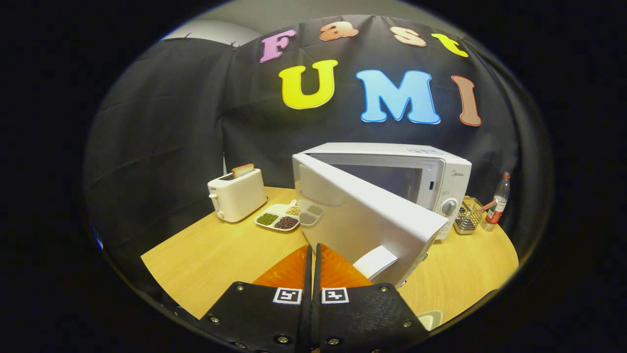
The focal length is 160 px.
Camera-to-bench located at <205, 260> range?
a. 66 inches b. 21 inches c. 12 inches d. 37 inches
c
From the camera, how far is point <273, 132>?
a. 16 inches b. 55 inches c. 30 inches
c
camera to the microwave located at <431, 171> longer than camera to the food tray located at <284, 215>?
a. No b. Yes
a
